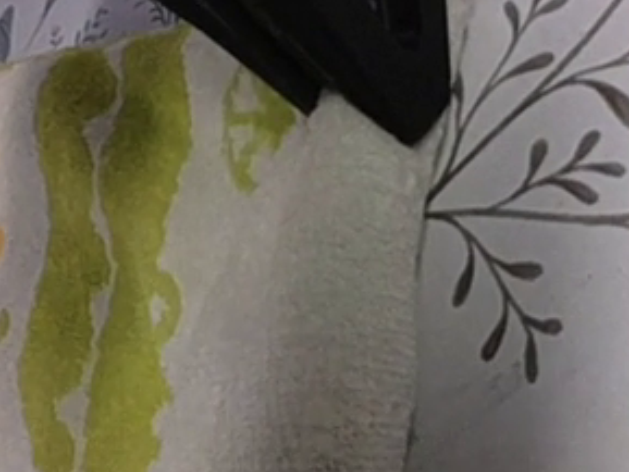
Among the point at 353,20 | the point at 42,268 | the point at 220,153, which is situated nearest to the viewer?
the point at 353,20

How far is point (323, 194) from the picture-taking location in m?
0.11

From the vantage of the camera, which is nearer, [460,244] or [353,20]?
[353,20]

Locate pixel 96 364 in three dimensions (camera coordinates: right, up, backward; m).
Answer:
(-0.048, -0.028, -0.157)

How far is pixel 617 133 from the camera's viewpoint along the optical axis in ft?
0.37

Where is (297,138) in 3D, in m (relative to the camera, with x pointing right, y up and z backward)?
(-0.003, 0.018, -0.136)

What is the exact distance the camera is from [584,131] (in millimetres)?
117

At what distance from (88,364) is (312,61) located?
0.299ft

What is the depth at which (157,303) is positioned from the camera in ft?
0.49

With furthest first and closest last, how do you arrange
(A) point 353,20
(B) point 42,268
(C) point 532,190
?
1. (B) point 42,268
2. (C) point 532,190
3. (A) point 353,20

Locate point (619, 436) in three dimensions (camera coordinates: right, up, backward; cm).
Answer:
(4.4, -3.0, -10.1)

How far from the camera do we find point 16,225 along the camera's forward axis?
0.18 metres

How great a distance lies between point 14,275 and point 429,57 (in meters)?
0.12

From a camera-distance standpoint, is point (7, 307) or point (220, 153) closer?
point (220, 153)

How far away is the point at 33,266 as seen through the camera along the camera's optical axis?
17.6cm

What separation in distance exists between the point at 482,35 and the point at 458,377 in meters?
0.06

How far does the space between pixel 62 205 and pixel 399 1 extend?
10.1 cm

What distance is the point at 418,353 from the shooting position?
0.12 m

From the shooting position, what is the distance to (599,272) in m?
0.11

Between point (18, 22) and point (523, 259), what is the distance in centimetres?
21.8

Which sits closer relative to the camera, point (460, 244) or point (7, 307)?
point (460, 244)

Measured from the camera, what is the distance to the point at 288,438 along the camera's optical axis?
0.328 feet
